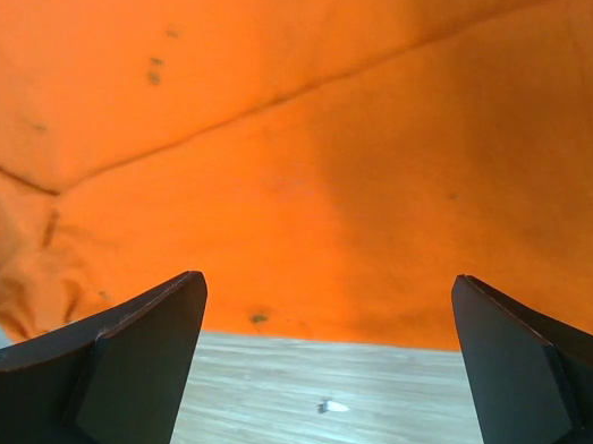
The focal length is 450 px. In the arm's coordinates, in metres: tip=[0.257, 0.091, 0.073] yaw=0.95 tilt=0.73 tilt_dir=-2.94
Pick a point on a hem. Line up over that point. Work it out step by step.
Hem: at (349, 74)
Going straight down, the gripper lands at: (401, 227)
Error right in the picture ≈ -0.026 m
Error up in the picture ≈ 0.062 m
Picture right, in the arm's axes = (cos(yaw), sin(yaw)) = (cos(0.95), sin(0.95)) = (0.582, 0.813)
Picture up, in the arm's axes = (-sin(yaw), cos(yaw)) = (-0.813, 0.582)
Move = error right · picture right + error up · picture up = -0.026 · (0.582, 0.813) + 0.062 · (-0.813, 0.582) = (-0.066, 0.015) m
Goal = tip + move = (0.257, 0.091) + (-0.066, 0.015) = (0.191, 0.106) m
Distance to move = √((-0.066)² + 0.015²) = 0.068 m
Lined up before moving (within 0.02 m)? 0.068 ≥ 0.02, so no
